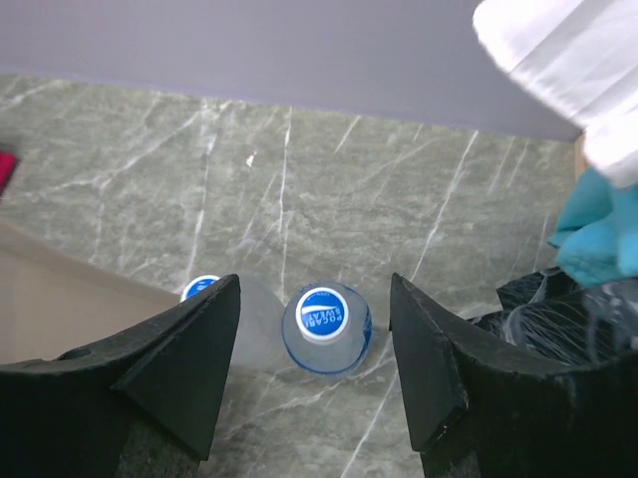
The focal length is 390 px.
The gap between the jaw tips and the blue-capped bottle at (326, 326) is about 7.1 centimetres.
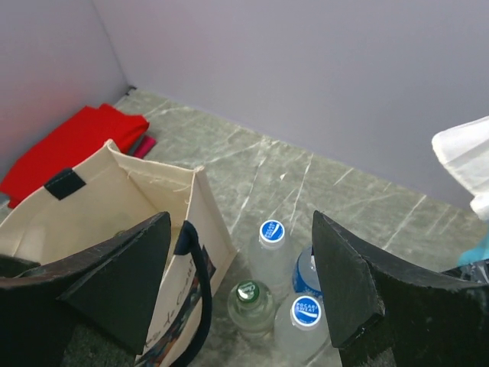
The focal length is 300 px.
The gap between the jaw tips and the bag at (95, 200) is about 32.0 centimetres.
